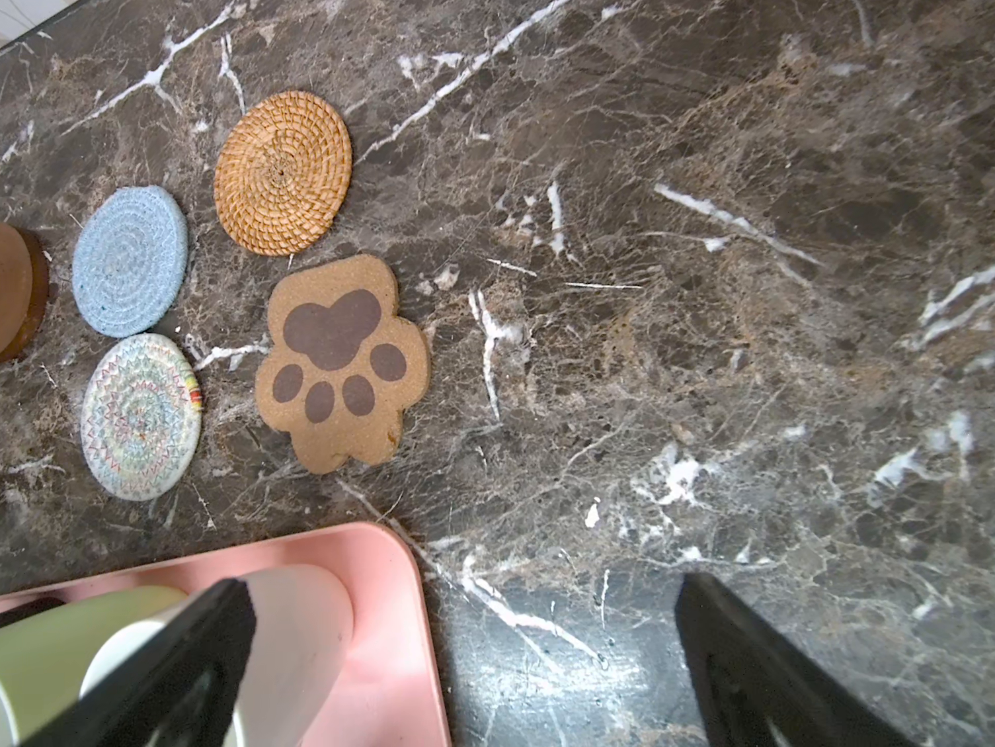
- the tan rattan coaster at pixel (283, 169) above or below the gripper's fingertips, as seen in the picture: above
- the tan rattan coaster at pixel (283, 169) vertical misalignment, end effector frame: 2.1 inches up
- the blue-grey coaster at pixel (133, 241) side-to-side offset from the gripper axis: 9.7 inches left
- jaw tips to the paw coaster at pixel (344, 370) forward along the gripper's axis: 6.9 inches
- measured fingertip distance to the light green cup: 9.2 inches
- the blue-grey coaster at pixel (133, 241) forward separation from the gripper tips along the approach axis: 10.3 inches
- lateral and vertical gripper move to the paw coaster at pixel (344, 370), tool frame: 2.9 inches left, then 1.8 inches down
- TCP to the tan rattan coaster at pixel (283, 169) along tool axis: 10.1 inches
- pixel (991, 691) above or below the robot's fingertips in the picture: below
